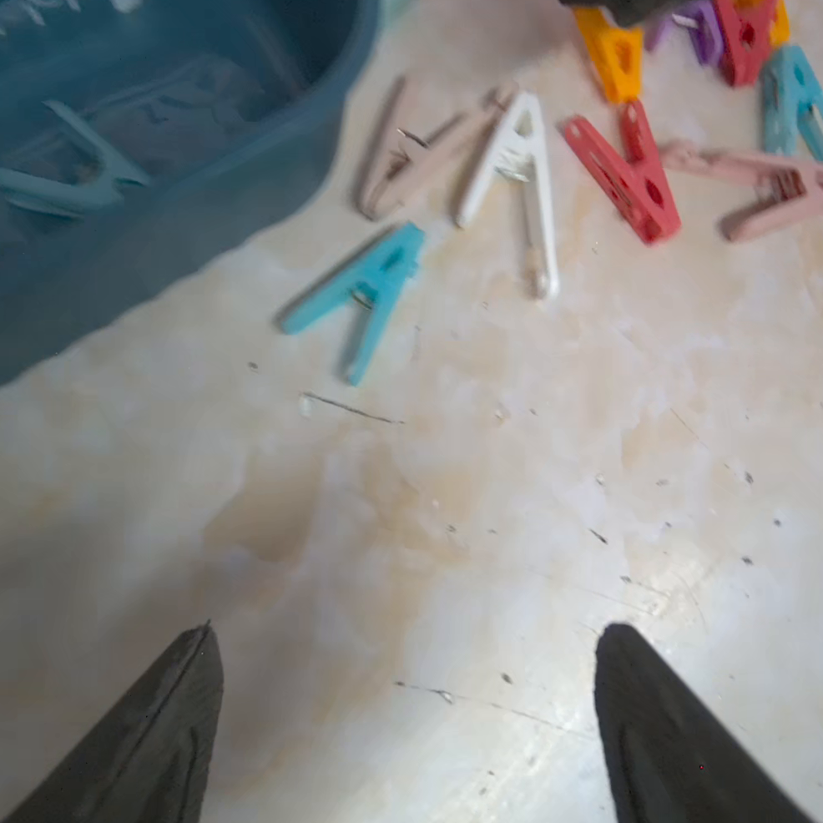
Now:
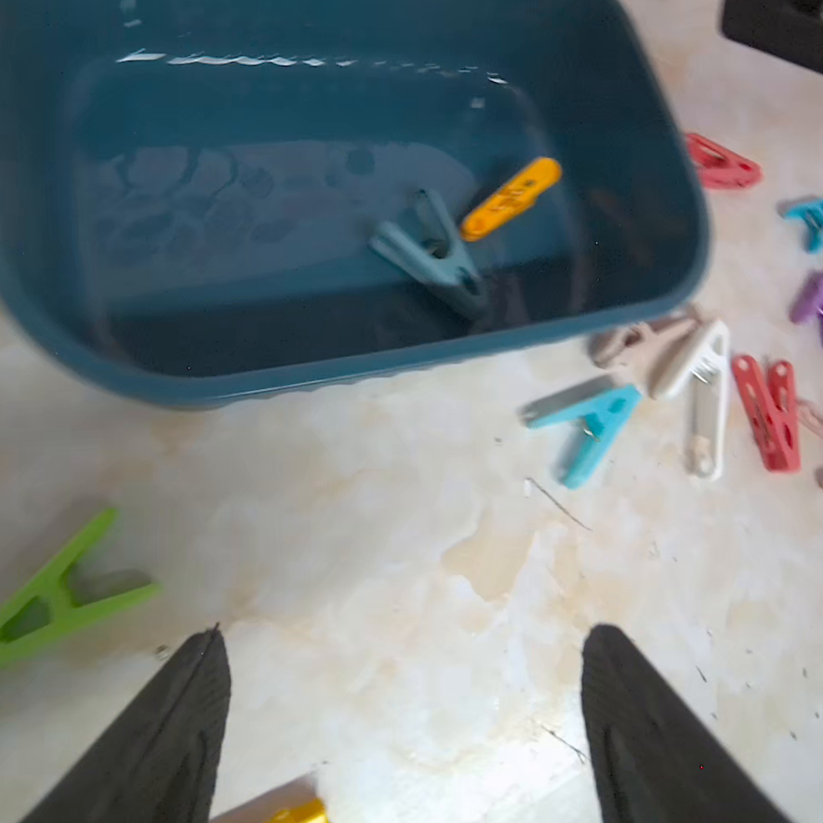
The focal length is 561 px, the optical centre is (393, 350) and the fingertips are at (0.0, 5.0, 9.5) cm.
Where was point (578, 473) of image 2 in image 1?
[360, 360]
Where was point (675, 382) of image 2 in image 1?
[474, 195]
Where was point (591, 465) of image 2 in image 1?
[373, 343]
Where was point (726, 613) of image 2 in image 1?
[620, 448]
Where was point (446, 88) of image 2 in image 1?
out of view
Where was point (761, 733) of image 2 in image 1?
[699, 573]
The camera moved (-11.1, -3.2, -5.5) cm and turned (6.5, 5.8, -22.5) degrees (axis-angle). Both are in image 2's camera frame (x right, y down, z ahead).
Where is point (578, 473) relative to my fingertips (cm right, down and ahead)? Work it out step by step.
In image 1: (360, 360)
Lens distortion: small
Corrected for the turn = (360, 360) rotated by (-6.5, -5.8, 22.5) degrees = (290, 398)
Shift in x = 290 - 578 = -288 px
Pixels from centre = 290 - 393 = -103 px
Depth = (focal length · move right - pixels from centre · move ahead) / shift = (561 · (-11.1) - (-103) · (-5.5)) / (-288) = (-6227.1 - 566.5) / (-288) = -6793.6 / (-288) = 23.6 cm
Right of the camera ≈ 7.8 cm
Down from the camera ≈ 4.8 cm
Offset = (right, down, depth) - fingertips = (7.8, 4.8, 23.6) - (0.0, 5.0, 9.5) = (7.8, -0.2, 14.1) cm
Between the fingers? no
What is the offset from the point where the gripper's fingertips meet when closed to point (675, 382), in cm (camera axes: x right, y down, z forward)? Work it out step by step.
In image 1: (474, 195)
Lens distortion: small
Corrected for the turn = (474, 195) rotated by (-6.5, -5.8, 22.5) degrees = (456, 292)
Shift in x = 456 - 675 = -219 px
Pixels from centre = 456 - 393 = 63 px
Depth = (focal length · move right - pixels from centre · move ahead) / shift = (561 · (-11.1) - 63 · (-5.5)) / (-219) = (-6227.1 - (-346.5)) / (-219) = -5880.6 / (-219) = 26.9 cm
Right of the camera = (x - centre x) · depth / focal length = (675 - 393) · 26.9 / 561 = 13.5 cm
Down from the camera = (y - centre y) · depth / focal length = (382 - 350) · 26.9 / 561 = 1.5 cm
Offset = (right, down, depth) - fingertips = (13.5, 1.5, 26.9) - (0.0, 5.0, 9.5) = (13.5, -3.5, 17.4) cm
Between the fingers? no
